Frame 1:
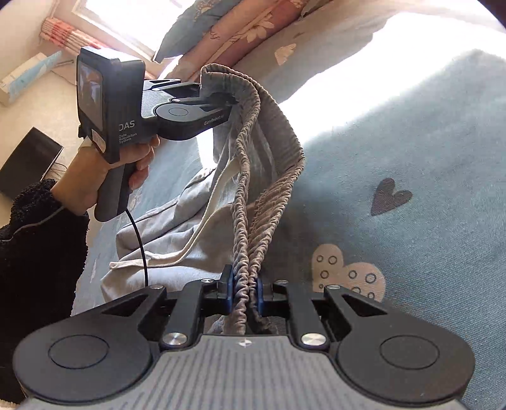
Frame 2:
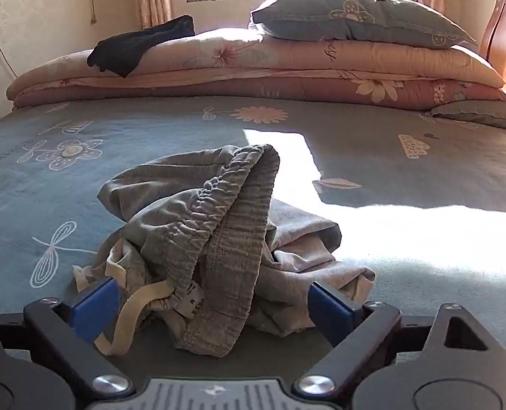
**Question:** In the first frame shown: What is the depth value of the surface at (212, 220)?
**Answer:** around 226 mm

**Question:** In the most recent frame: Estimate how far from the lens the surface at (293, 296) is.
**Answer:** around 278 mm

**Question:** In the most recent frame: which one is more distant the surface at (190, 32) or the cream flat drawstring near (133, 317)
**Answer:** the surface at (190, 32)

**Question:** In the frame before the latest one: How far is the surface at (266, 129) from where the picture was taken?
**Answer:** around 184 mm

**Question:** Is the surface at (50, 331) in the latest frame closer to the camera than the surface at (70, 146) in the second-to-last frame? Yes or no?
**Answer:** yes

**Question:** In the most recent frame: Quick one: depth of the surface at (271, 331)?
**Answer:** around 295 mm

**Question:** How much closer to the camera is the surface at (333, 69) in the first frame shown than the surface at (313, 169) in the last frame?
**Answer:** 274 mm

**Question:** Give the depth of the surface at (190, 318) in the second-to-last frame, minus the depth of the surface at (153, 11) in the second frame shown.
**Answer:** -2300 mm

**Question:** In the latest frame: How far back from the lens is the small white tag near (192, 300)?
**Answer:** around 283 mm

